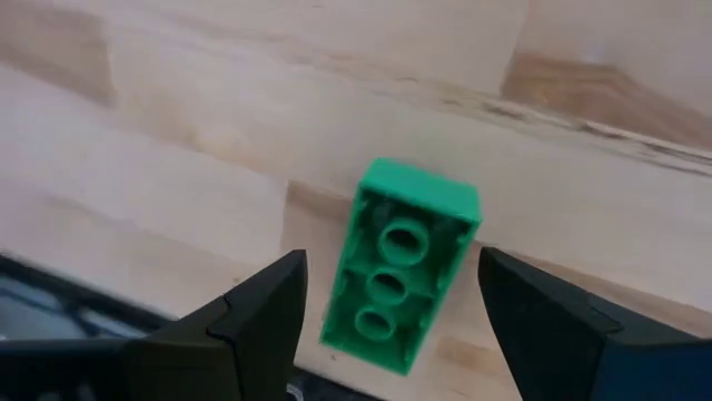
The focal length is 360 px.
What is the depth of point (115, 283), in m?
0.18
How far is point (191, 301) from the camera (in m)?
0.17
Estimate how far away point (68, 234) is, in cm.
17.6
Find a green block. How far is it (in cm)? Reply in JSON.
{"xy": [416, 216], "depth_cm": 9.7}
